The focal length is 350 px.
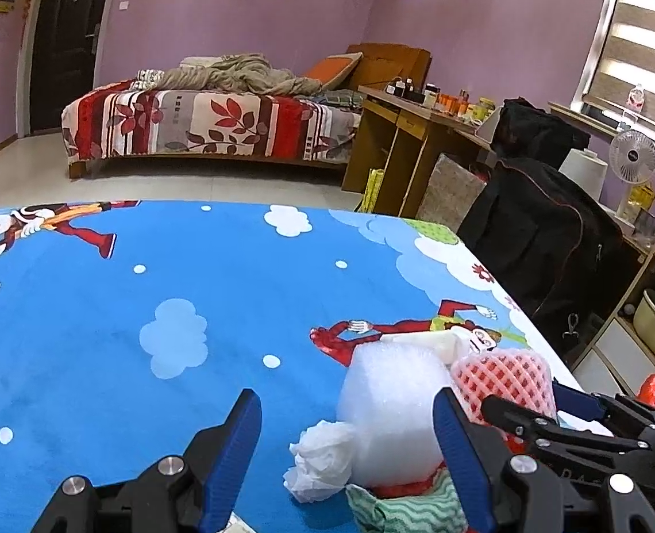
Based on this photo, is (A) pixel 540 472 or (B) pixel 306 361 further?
(B) pixel 306 361

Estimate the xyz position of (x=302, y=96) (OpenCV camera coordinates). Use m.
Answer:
(-0.207, -1.339, 2.550)

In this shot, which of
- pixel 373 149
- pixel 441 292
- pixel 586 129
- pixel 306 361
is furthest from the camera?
pixel 373 149

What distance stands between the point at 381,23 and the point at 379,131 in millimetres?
1560

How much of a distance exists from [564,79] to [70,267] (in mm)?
1693

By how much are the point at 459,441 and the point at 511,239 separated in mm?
908

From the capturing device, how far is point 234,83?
2.388m

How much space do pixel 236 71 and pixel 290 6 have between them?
3.440ft

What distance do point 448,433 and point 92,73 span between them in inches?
159.66

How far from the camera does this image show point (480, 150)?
143.2cm

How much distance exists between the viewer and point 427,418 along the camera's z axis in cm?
15.4

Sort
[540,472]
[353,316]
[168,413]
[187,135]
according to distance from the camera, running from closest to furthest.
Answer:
[540,472]
[168,413]
[353,316]
[187,135]

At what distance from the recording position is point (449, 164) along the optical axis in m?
1.353

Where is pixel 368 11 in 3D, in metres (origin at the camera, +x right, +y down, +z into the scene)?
(0.361, -2.639, 2.933)

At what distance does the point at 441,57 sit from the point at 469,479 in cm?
242.8

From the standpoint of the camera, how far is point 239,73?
2.444m

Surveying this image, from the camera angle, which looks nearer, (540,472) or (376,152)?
(540,472)

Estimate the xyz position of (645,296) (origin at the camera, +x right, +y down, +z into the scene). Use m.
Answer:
(0.782, 0.046, 0.609)

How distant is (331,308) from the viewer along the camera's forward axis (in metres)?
0.317

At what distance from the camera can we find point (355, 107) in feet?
7.454

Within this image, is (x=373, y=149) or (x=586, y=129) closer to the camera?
(x=586, y=129)

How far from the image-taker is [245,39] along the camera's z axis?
9.408 feet

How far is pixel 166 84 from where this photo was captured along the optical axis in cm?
199.1
